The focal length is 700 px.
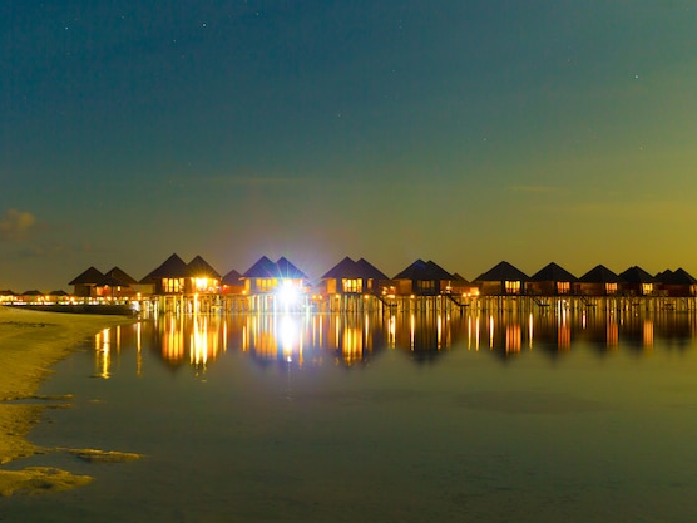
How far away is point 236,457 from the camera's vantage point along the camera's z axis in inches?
375

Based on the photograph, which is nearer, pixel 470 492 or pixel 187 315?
pixel 470 492

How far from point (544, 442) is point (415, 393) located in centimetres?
575

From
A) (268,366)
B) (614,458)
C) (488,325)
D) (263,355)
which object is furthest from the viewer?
(488,325)

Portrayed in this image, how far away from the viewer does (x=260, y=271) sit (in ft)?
231

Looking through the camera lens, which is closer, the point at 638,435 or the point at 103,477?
the point at 103,477

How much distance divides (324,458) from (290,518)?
8.46 feet

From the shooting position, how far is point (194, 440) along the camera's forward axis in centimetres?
1059

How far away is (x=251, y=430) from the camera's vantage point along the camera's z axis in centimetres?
1149

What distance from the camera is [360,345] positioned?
30.6m

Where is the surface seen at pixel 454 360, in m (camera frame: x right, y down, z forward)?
(3.68, 3.45, 24.42)

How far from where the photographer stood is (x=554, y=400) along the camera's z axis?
15.1 m

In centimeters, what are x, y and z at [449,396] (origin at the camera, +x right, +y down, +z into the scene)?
(226, 303, 1570)

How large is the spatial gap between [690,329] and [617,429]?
40.9 meters

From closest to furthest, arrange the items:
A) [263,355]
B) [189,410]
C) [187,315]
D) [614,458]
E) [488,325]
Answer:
[614,458] < [189,410] < [263,355] < [488,325] < [187,315]

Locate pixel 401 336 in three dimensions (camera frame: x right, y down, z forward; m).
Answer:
(2.79, 3.95, 36.84)

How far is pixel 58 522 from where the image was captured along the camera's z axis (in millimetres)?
6649

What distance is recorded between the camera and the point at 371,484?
826cm

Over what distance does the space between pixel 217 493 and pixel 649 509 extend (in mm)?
4658

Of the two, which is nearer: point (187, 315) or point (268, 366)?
point (268, 366)

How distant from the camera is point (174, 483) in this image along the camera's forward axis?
26.8 ft

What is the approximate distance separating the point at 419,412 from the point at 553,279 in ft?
217

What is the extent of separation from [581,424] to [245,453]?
6.05m
